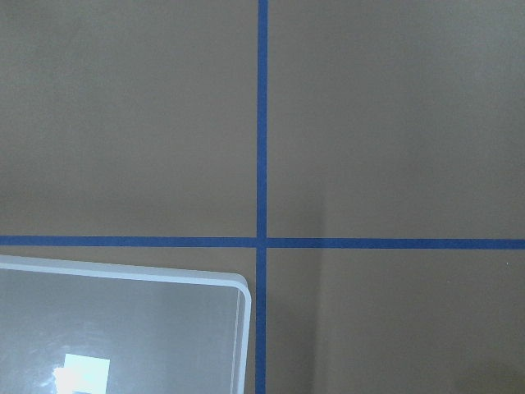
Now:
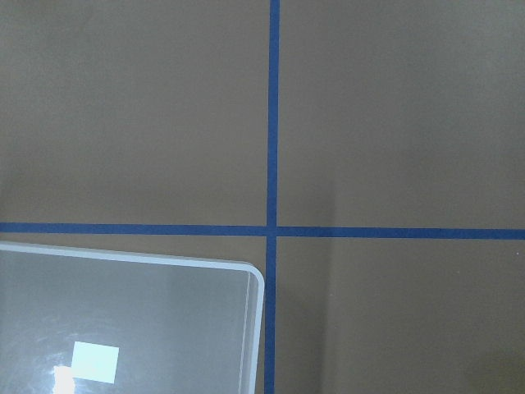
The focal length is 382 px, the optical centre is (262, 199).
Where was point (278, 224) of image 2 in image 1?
[268, 235]
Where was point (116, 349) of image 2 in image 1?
[107, 361]
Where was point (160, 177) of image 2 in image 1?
[149, 189]
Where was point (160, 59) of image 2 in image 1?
[148, 71]
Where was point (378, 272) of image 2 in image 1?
[368, 283]
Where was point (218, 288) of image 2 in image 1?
[208, 300]
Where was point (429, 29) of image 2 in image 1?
[418, 37]
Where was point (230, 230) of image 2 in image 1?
[220, 241]
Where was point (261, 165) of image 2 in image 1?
[250, 176]
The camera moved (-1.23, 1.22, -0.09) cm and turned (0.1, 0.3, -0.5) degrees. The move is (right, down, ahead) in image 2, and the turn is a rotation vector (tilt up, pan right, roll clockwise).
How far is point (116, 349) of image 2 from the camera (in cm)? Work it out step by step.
In image 1: (107, 361)
Lens distortion: small
With the camera's turn undone = (107, 361) rotated by (-0.1, -0.3, 0.5) degrees = (103, 361)
Parallax in x = 103 - 116 = -13 px
Pixels from centre = 103 - 262 = -159 px
Depth = (focal length * move right - pixels from centre * move ahead) / parallax = (382 * (-1.23) - (-159) * (-0.09)) / (-13) = (-469.86 - 14.31) / (-13) = -484.17 / (-13) = 37.2 cm
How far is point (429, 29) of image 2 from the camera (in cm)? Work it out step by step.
In image 1: (418, 37)
Lens distortion: small
With the camera's turn undone = (418, 37) rotated by (-0.1, -0.3, 0.5) degrees = (417, 39)
Parallax in x = 417 - 429 = -12 px
Pixels from centre = 417 - 262 = 155 px
Depth = (focal length * move right - pixels from centre * move ahead) / parallax = (382 * (-1.23) - 155 * (-0.09)) / (-12) = (-469.86 - (-13.95)) / (-12) = -455.91 / (-12) = 38.0 cm
